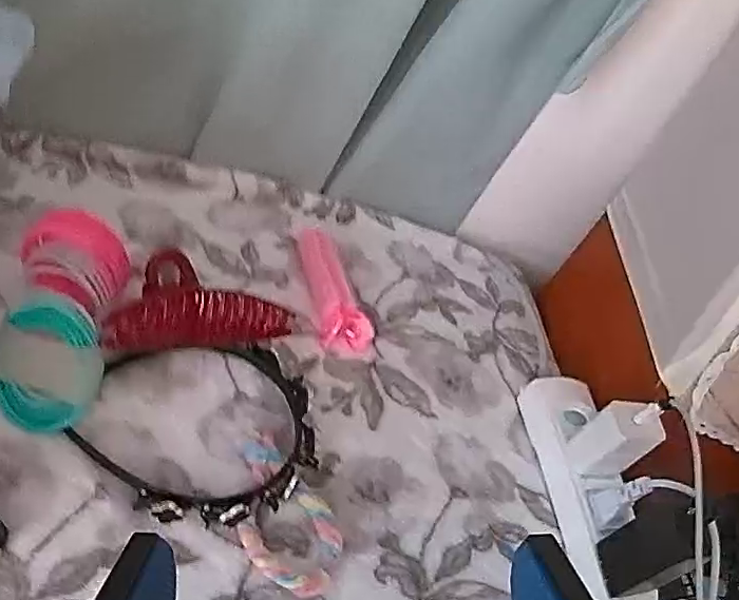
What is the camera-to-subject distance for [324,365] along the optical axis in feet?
1.358

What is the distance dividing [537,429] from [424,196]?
22.0 centimetres

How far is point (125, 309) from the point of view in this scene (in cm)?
31.4

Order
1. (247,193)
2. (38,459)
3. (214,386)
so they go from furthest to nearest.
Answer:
(247,193)
(214,386)
(38,459)

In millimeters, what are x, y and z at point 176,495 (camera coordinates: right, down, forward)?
(-95, 95, 298)

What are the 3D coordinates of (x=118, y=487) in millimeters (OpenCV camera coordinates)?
(-126, 93, 299)

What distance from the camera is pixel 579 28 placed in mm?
413

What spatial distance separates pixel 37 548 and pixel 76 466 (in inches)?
1.98

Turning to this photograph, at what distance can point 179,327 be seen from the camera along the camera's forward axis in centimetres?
34.6

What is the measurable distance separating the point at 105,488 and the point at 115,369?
0.076 m

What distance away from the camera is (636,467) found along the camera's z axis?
1.373 ft

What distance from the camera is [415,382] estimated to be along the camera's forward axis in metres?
0.435

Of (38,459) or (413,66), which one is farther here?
(413,66)

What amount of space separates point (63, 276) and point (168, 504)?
0.134 meters

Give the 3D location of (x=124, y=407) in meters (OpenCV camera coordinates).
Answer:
(-0.134, 0.057, 0.333)

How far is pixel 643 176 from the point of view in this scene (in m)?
0.475

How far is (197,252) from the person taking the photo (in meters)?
0.441

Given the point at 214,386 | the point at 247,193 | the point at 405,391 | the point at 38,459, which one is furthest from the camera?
the point at 247,193

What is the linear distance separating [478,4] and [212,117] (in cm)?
20.4

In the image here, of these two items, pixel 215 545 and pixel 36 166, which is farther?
pixel 36 166

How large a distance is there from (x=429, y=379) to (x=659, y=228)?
0.206 meters

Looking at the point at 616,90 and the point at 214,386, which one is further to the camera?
the point at 616,90

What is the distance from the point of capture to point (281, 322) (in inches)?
15.26
